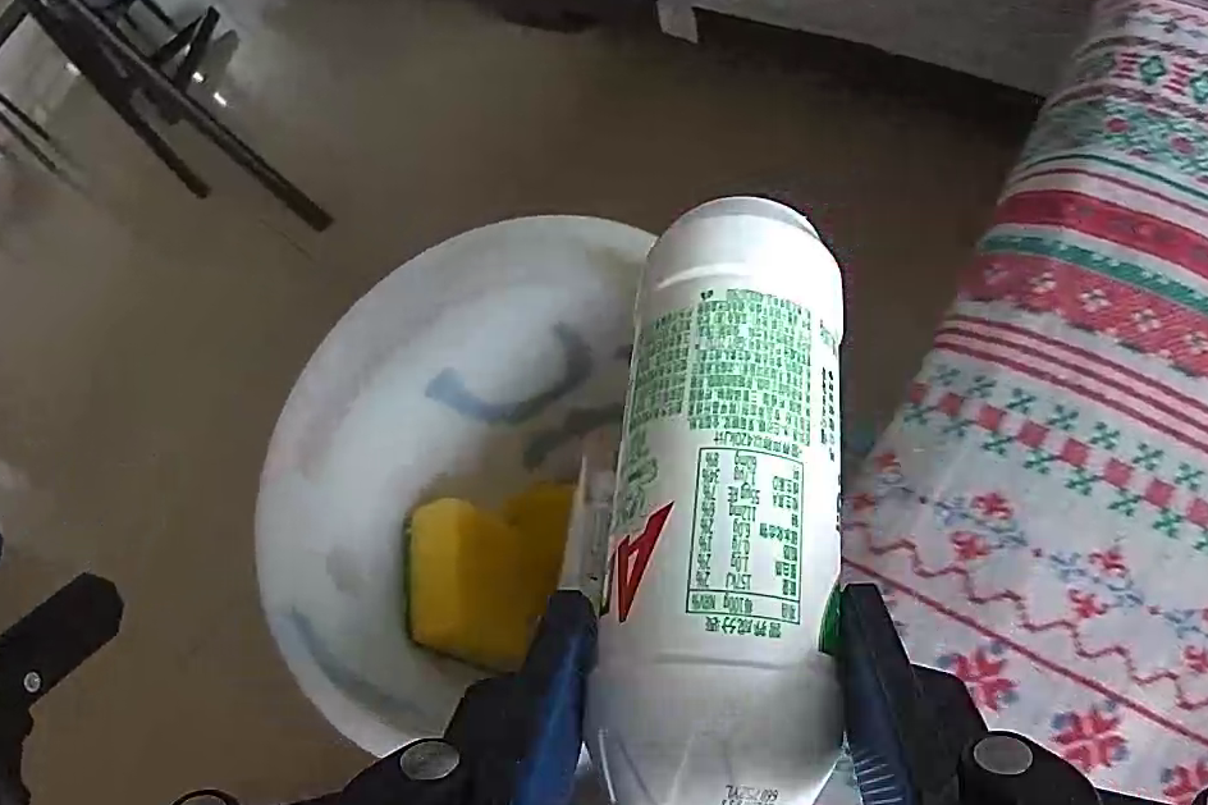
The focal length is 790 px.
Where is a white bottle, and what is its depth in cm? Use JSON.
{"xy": [713, 726], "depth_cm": 9.5}
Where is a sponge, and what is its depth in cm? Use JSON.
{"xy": [479, 575], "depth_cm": 30.0}
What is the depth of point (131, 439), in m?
0.78
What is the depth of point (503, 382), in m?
0.33
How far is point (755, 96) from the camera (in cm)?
70.6
